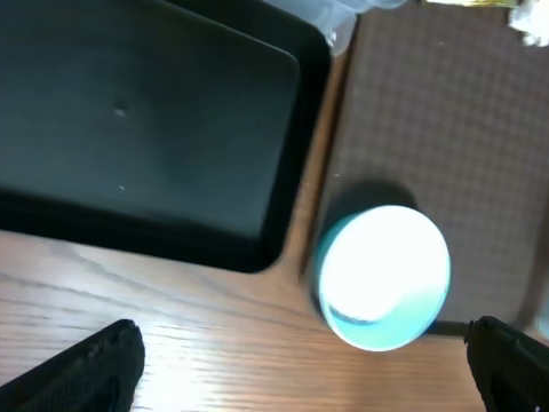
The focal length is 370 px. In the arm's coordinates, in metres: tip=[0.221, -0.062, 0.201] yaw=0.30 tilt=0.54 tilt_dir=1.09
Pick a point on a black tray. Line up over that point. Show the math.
Black tray: pixel (128, 108)
Spot straight below the gripper: (196, 229)
Offset right in the picture ≈ -0.046 m
Offset up in the picture ≈ 0.089 m
Picture right, in the arm's axes = (cos(yaw), sin(yaw)) = (cos(0.30), sin(0.30)) = (0.955, 0.296)
Picture up, in the arm's axes = (-sin(yaw), cos(yaw)) = (-0.296, 0.955)
Move = offset right × picture right + offset up × picture up = -0.046 × (0.955, 0.296) + 0.089 × (-0.296, 0.955) = (-0.070, 0.071) m
Target = tip + move = (0.221, -0.062) + (-0.070, 0.071) = (0.151, 0.009) m
Distance to move = √((-0.070)² + 0.071²) = 0.100 m
Lined up to begin with (within 0.02 m)? 0.100 ≥ 0.02, so no
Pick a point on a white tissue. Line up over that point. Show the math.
White tissue: pixel (540, 17)
Spot straight below the gripper: (196, 229)
Offset right in the picture ≈ 0.322 m
Offset up in the picture ≈ 0.199 m
Picture right, in the arm's axes = (cos(yaw), sin(yaw)) = (cos(0.30), sin(0.30)) = (0.955, 0.296)
Picture up, in the arm's axes = (-sin(yaw), cos(yaw)) = (-0.296, 0.955)
Move = offset right × picture right + offset up × picture up = 0.322 × (0.955, 0.296) + 0.199 × (-0.296, 0.955) = (0.249, 0.285) m
Target = tip + move = (0.221, -0.062) + (0.249, 0.285) = (0.470, 0.223) m
Distance to move = √(0.249² + 0.285²) = 0.378 m
Lined up to begin with (within 0.02 m)? 0.378 ≥ 0.02, so no
